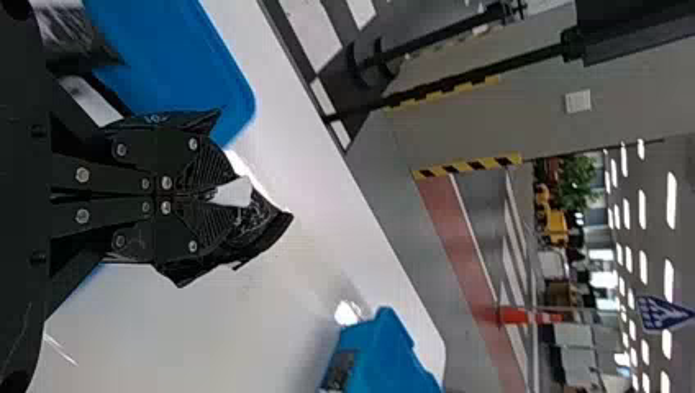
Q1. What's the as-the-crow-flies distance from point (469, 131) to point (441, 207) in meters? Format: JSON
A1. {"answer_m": 1.13}

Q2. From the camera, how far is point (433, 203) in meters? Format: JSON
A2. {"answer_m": 3.20}

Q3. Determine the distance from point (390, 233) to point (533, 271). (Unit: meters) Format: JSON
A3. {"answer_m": 6.53}

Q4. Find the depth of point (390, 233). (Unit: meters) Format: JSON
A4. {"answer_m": 2.44}

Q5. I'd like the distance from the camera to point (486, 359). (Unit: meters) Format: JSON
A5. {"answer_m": 4.10}

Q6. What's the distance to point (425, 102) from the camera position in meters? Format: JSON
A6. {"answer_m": 2.38}

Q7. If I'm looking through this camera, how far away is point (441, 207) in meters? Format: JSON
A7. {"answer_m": 3.39}

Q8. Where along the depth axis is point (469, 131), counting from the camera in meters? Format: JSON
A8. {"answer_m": 2.41}

